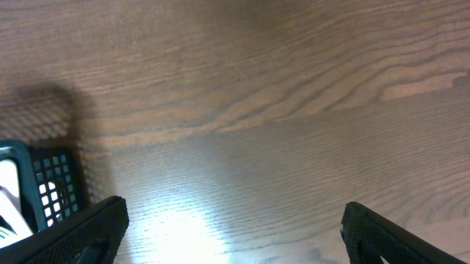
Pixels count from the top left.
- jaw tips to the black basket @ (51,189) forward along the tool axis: 0.13 metres.
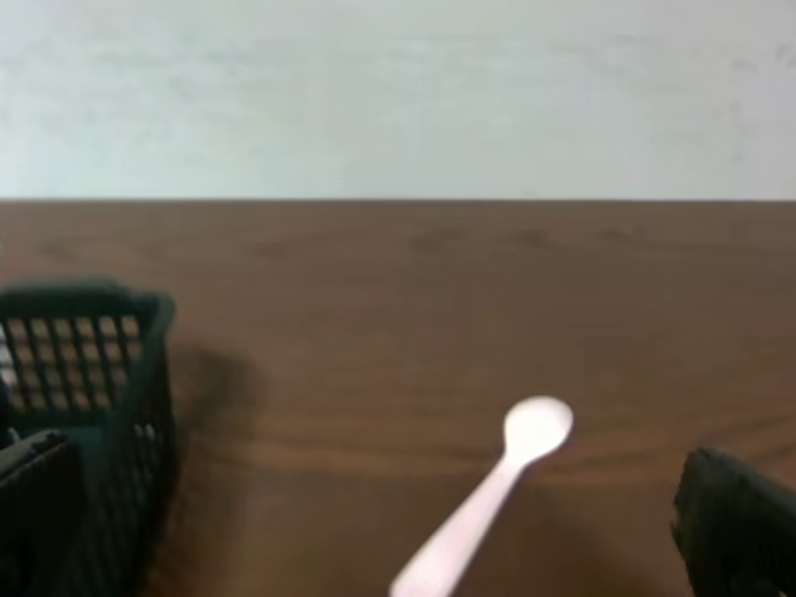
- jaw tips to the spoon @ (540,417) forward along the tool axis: 0.22 metres.
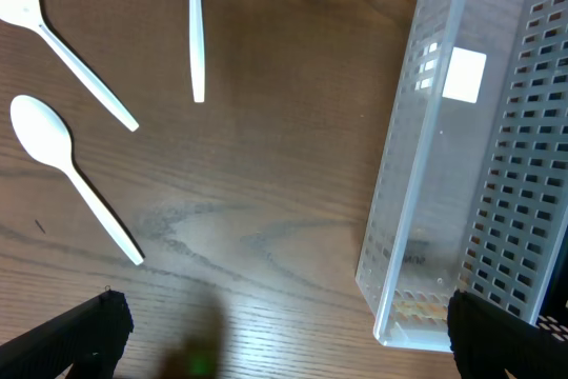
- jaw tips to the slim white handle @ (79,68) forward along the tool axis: 0.22 metres.
